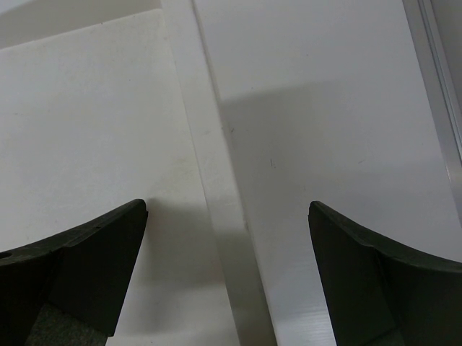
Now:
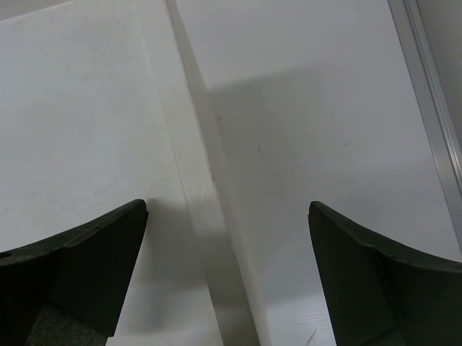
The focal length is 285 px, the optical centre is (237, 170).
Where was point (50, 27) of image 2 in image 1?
[75, 51]
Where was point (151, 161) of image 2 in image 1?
[175, 193]
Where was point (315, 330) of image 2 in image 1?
out of view
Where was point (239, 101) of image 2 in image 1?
[252, 113]
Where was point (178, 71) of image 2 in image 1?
[212, 110]
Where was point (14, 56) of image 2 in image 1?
[37, 80]
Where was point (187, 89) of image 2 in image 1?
[220, 130]
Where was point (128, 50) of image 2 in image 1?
[153, 77]
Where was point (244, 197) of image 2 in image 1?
[255, 210]
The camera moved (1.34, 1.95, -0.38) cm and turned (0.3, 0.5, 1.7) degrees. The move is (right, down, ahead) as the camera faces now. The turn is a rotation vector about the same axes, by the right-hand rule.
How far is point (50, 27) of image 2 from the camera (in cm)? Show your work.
Match in image 1: (75, 51)
Lens distortion: small
With the camera's turn undone = (75, 51) rotated by (-0.3, -0.5, -1.7) degrees = (69, 57)
Disparity in y = 57 - 27 = 30 px
Pixels from centre = 57 - 170 = -113 px
Depth = (focal length * move down - pixels from centre * move ahead) / disparity = (285 * 1.95 - (-113) * (-0.38)) / 30 = (555.75 - 42.94) / 30 = 512.81 / 30 = 17.1 cm
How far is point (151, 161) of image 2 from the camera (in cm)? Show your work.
Match in image 1: (175, 193)
Lens distortion: small
With the camera's turn undone = (175, 193) rotated by (-0.3, -0.5, -1.7) degrees = (173, 196)
Disparity in y = 196 - 161 = 35 px
Pixels from centre = 196 - 170 = 26 px
Depth = (focal length * move down - pixels from centre * move ahead) / disparity = (285 * 1.95 - 26 * (-0.38)) / 35 = (555.75 - (-9.88)) / 35 = 565.63 / 35 = 16.2 cm
